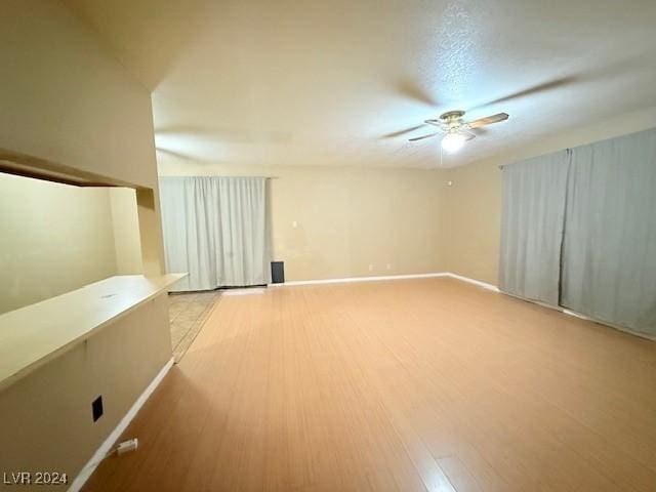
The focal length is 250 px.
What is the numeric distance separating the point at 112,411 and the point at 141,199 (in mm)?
1515

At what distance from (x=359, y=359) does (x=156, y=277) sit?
6.45 ft

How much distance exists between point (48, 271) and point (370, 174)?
498 cm

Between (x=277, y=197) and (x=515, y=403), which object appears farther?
(x=277, y=197)

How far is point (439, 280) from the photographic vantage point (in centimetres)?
542

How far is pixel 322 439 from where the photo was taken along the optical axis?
5.10 feet

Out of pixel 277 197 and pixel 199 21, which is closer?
pixel 199 21

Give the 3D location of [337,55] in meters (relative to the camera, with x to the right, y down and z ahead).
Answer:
(0.06, -1.22, 1.64)

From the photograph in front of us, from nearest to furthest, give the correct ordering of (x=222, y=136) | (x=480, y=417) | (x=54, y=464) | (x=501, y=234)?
(x=54, y=464)
(x=480, y=417)
(x=222, y=136)
(x=501, y=234)

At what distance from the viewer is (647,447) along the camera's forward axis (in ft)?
4.75

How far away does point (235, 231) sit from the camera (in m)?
4.87

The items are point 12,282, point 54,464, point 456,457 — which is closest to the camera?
point 54,464

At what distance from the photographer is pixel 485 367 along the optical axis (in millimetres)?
2266

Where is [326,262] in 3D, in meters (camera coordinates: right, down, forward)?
(-0.03, 0.36, 5.36)

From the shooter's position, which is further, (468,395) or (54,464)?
(468,395)

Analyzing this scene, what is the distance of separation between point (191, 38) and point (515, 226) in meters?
4.61

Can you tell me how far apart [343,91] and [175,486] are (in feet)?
9.03

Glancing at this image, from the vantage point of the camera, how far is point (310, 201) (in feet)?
17.0

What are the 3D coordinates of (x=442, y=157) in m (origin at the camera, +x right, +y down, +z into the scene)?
(2.04, -1.59, 4.56)

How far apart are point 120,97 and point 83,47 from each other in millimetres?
366

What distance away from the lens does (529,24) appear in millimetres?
1396

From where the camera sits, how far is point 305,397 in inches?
76.5

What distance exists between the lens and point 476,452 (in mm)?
1444
